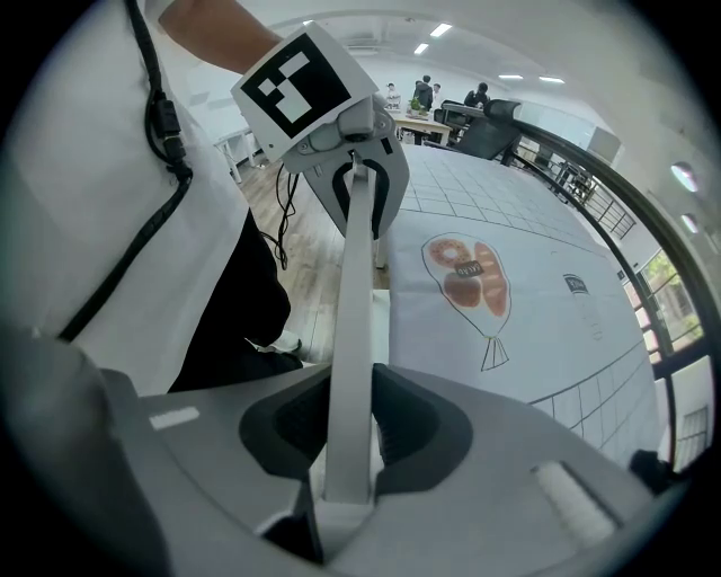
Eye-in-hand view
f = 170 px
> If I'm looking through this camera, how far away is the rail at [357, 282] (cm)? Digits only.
11.1
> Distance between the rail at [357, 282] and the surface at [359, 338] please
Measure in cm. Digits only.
3.6
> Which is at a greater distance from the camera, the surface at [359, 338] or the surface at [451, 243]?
surface at [451, 243]
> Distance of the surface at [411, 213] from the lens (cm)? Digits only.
28.5
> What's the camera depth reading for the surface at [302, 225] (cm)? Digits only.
148.3
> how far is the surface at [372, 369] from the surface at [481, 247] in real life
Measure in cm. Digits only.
26.2
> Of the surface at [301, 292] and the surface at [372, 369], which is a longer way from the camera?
surface at [301, 292]
